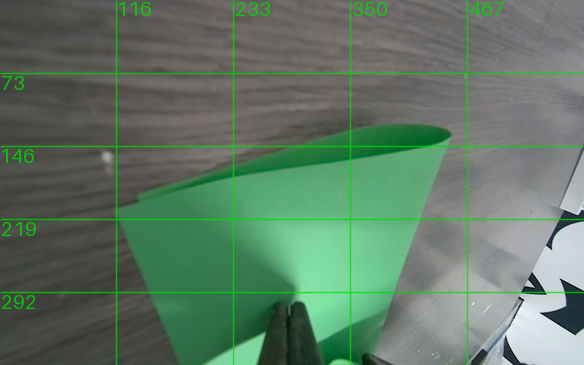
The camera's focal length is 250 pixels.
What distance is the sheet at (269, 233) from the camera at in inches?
Roughly 3.0 inches
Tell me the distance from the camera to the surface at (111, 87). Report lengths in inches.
Roughly 1.8 inches
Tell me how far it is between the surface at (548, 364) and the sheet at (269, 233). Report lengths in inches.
Roughly 36.0 inches
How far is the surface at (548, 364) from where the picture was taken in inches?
Roughly 24.6 inches
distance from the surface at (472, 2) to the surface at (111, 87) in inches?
Roughly 4.9 inches
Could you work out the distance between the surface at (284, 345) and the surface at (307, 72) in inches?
Roughly 2.8 inches
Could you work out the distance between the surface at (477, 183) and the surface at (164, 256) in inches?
Roughly 7.5 inches
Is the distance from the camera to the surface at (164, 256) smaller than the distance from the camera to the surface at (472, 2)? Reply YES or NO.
YES
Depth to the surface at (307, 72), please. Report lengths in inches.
Roughly 2.6 inches
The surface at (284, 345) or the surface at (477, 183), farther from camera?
The surface at (477, 183)
